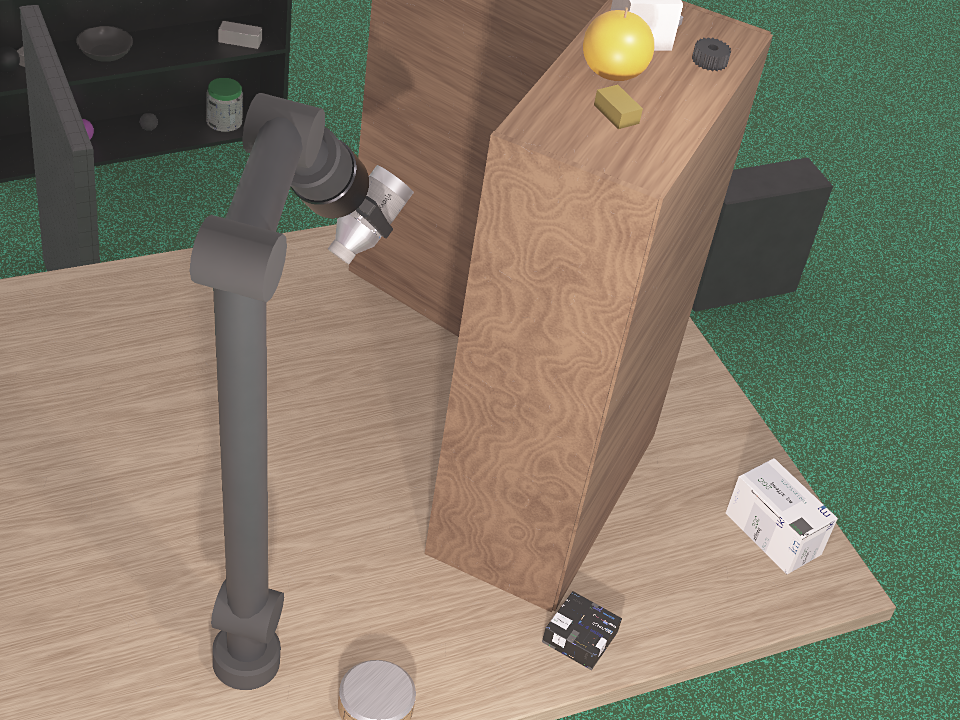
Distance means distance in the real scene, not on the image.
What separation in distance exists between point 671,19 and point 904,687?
5.548ft

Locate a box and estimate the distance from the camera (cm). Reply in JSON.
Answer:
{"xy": [781, 515], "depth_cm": 192.2}

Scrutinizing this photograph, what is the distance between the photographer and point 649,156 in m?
1.473

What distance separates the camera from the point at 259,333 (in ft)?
4.341

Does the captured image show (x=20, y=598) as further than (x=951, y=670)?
No

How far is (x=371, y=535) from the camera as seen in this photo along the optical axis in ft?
6.276

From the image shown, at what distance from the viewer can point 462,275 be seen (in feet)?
6.931

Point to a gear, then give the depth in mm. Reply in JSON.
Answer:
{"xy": [711, 54], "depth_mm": 1586}

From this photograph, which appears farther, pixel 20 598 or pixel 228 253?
pixel 20 598

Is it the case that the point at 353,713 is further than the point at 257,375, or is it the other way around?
the point at 353,713

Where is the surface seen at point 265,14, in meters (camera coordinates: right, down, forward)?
(-0.517, -0.833, 3.733)

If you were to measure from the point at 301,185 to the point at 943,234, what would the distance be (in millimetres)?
2688

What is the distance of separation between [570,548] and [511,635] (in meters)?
0.137

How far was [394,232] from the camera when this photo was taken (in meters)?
2.152

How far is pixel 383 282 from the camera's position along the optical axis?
222.3 cm

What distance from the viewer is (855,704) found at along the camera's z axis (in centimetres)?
281.3

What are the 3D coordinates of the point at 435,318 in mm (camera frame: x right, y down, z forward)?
(-63, -59, 2195)

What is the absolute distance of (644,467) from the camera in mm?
2053

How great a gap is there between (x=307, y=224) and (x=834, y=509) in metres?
1.354
